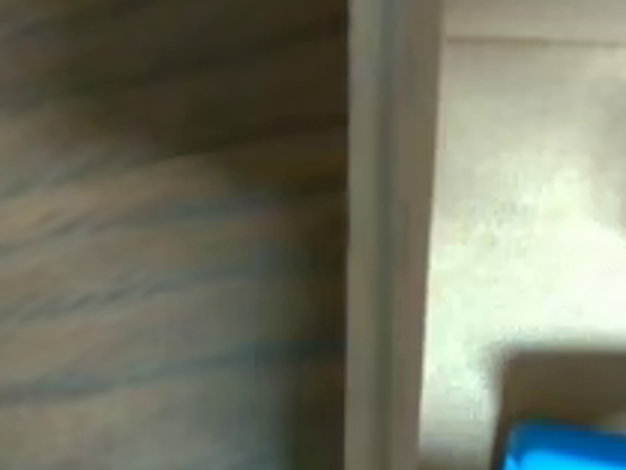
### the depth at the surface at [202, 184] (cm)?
Depth: 16.3 centimetres.

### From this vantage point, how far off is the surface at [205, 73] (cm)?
I'd say 16.1 centimetres.

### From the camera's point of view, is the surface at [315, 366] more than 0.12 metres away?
yes

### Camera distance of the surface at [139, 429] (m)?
I'd estimate 0.168 metres.

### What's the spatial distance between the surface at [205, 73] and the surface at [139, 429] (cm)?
Somewhere around 6.1 centimetres.

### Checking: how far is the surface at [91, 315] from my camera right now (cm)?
16.6 centimetres or so.

